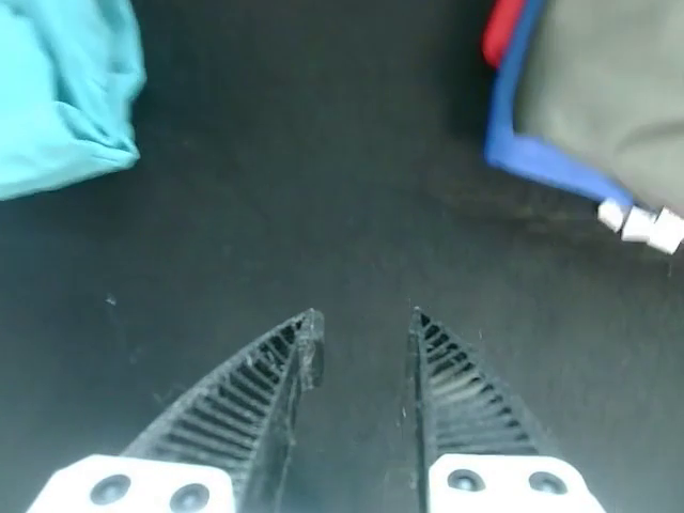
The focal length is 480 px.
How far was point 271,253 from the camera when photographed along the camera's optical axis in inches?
11.03

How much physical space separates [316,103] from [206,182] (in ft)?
0.259

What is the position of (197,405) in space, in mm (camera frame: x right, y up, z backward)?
(-31, -28, -92)

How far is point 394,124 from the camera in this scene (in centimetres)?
28.4

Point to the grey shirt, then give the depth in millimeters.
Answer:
(609, 96), 208 millimeters

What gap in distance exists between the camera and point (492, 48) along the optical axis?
0.268 m

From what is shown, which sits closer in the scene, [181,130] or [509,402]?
[509,402]

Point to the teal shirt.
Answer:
(58, 96)

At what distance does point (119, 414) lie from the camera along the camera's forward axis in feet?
0.902

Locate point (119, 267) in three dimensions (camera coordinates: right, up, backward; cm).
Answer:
(-13.7, -0.6, -27.7)

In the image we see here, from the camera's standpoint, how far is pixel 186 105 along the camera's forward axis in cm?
28.0

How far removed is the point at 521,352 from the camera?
11.14 inches

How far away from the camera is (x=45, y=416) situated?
0.897 ft

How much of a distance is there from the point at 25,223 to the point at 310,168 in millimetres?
166

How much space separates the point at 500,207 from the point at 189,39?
0.677 ft

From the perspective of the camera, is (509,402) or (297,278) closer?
(509,402)

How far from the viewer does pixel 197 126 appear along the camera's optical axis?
0.280 m

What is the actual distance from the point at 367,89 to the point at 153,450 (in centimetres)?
24.4
